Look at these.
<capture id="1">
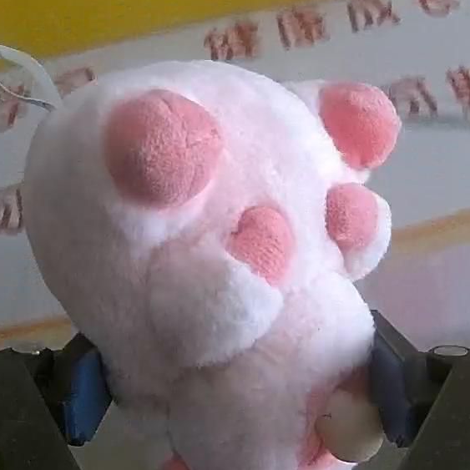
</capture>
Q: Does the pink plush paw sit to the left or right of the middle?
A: left
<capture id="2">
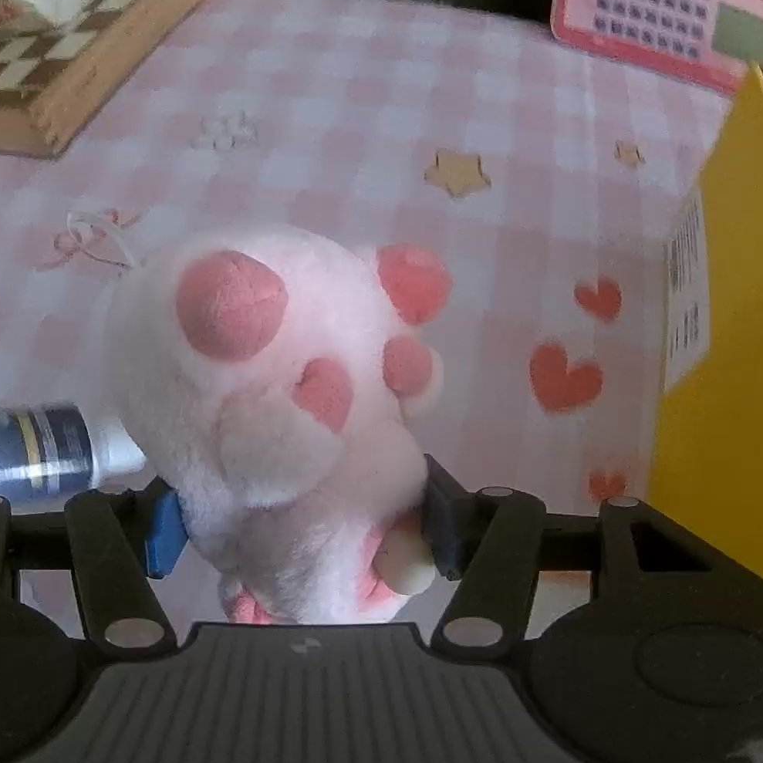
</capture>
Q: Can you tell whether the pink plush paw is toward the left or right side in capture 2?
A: left
